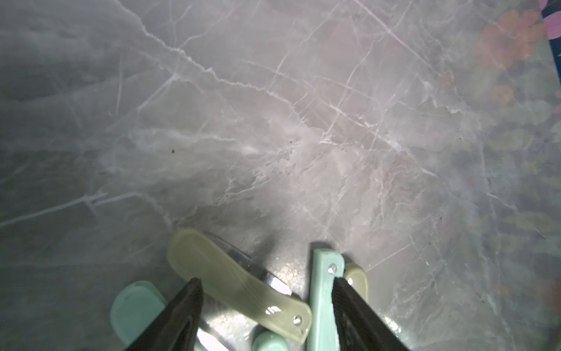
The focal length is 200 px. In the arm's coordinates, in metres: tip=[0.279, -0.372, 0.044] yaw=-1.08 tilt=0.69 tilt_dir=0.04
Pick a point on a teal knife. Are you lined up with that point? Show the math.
Teal knife: pixel (321, 292)
Spot straight below the gripper: (255, 269)
Offset right in the picture ~ 0.045 m
Offset up in the picture ~ -0.017 m
Picture right, in the arm's axes = (cos(yaw), sin(yaw)) = (cos(-1.08), sin(-1.08)) = (0.471, -0.882)
Picture up, in the arm's axes = (-sin(yaw), cos(yaw)) = (0.882, 0.471)
Move = offset right * picture right + offset up * picture up = 0.045 * (0.471, -0.882) + (-0.017) * (0.882, 0.471) = (0.006, -0.048) m
Target = tip + move = (0.279, -0.372) + (0.006, -0.048) = (0.285, -0.420) m
Length of the move = sqrt(0.006**2 + (-0.048)**2) = 0.048 m
Lined up (within 0.02 m)? 0.048 >= 0.02, so no
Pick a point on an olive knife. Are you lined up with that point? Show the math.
Olive knife: pixel (218, 271)
Spot straight below the gripper: (255, 269)
Offset right in the picture ~ -0.023 m
Offset up in the picture ~ 0.002 m
Picture right, in the arm's axes = (cos(yaw), sin(yaw)) = (cos(-1.08), sin(-1.08)) = (0.471, -0.882)
Picture up, in the arm's axes = (-sin(yaw), cos(yaw)) = (0.882, 0.471)
Move = offset right * picture right + offset up * picture up = -0.023 * (0.471, -0.882) + 0.002 * (0.882, 0.471) = (-0.009, 0.021) m
Target = tip + move = (0.279, -0.372) + (-0.009, 0.021) = (0.270, -0.351) m
Length of the move = sqrt((-0.009)**2 + 0.021**2) = 0.023 m
Lined up (within 0.02 m)? 0.023 >= 0.02, so no
